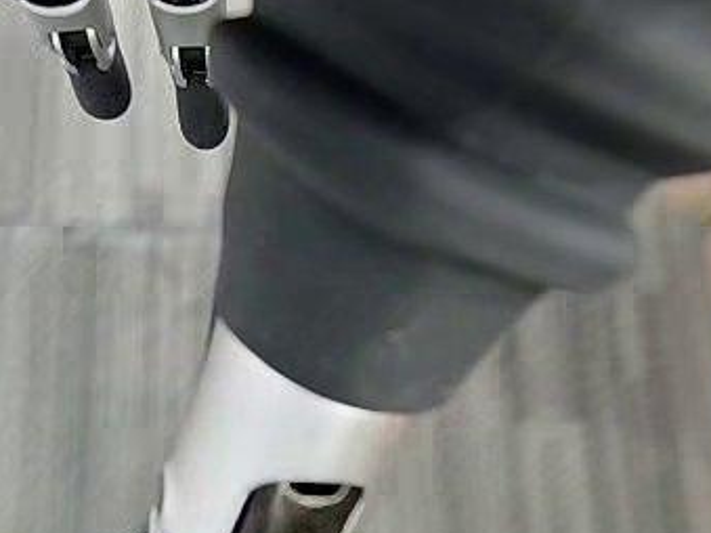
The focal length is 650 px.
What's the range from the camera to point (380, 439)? Roughly 3.2 inches from the viewpoint.
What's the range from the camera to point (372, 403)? Roughly 3.0 inches from the viewpoint.
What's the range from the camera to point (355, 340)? Roughly 2.7 inches from the viewpoint.
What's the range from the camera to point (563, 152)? Roughly 2.3 inches from the viewpoint.
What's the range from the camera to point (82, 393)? Roughly 22.8 inches from the viewpoint.
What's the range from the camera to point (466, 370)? Roughly 2.9 inches from the viewpoint.
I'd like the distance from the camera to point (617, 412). I'd estimate 29.7 inches.
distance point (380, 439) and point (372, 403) roughly 0.3 inches
